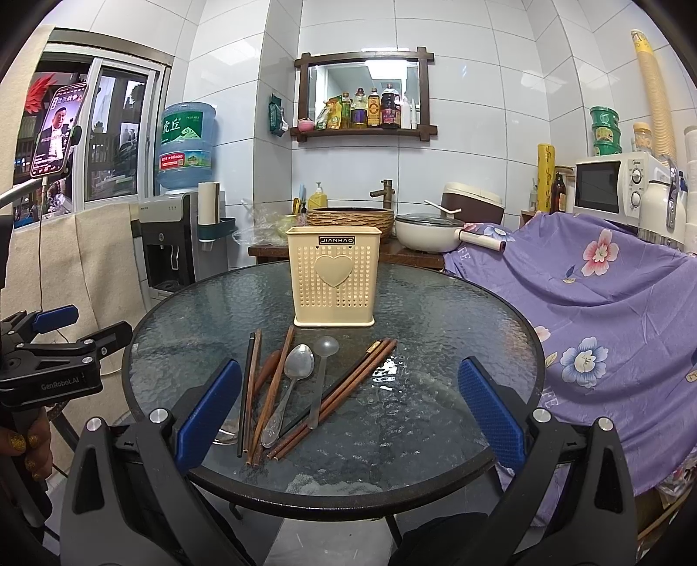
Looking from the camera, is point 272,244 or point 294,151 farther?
point 294,151

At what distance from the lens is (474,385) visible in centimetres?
9.3

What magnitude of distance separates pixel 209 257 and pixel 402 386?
1.04m

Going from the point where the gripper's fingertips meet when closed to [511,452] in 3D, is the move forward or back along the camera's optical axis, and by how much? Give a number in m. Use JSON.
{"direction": "back", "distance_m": 0.070}

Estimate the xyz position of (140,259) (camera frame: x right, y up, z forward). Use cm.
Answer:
(-96.6, 10.0, 96.9)

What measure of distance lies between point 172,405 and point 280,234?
96.8cm

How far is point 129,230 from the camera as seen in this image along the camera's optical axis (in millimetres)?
894

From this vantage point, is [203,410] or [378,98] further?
[378,98]

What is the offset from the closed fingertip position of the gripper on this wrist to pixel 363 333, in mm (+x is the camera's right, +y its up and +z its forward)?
(23, -48, 296)

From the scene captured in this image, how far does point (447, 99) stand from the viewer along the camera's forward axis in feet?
3.68

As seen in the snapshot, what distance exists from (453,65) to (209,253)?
5.253 feet

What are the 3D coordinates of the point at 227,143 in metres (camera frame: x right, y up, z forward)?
(-0.555, 0.635, 1.032)

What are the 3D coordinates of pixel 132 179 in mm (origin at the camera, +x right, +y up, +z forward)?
(-1021, 481, 892)

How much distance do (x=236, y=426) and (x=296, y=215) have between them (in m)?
1.23

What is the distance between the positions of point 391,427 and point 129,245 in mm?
1259

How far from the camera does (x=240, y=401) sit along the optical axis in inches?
10.30

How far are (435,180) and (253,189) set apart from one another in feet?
2.97

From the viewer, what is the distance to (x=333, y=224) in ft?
3.37

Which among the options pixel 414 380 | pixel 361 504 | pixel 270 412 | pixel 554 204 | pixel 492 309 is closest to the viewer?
pixel 361 504

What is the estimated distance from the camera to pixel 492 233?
86.3cm

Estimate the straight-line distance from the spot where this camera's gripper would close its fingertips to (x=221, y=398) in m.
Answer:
0.07

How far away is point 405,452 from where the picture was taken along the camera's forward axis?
0.20 m

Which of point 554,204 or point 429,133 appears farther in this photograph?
point 429,133

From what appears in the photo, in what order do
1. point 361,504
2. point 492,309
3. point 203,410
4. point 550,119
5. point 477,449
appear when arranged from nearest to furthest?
point 203,410, point 361,504, point 477,449, point 492,309, point 550,119

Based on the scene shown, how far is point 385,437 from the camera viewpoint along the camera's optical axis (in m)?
0.22

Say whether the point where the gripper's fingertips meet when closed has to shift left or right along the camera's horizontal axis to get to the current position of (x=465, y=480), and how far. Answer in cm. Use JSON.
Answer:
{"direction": "right", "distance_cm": 10.1}

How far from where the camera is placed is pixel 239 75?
91.2 centimetres
